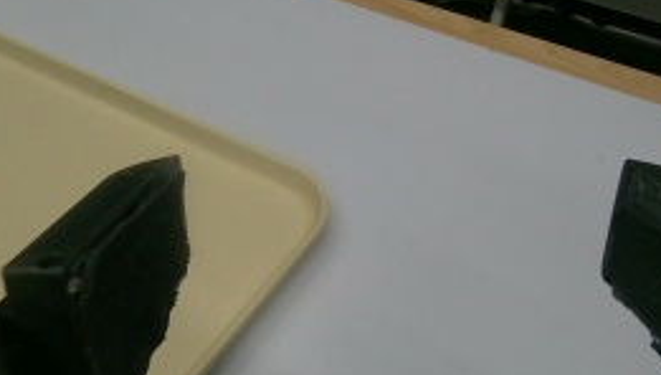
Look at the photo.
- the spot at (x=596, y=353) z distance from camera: 9.3 in
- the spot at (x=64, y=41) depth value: 15.3 in
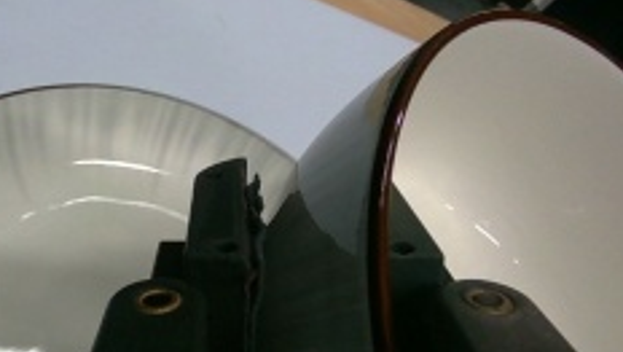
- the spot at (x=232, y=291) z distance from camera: 3.0 in
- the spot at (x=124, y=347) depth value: 2.4 in
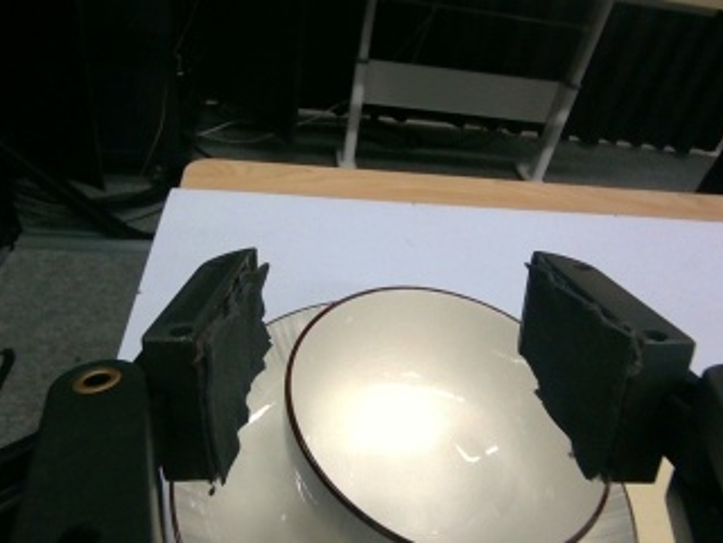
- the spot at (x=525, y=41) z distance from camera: 71.7 in
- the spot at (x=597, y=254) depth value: 16.0 in
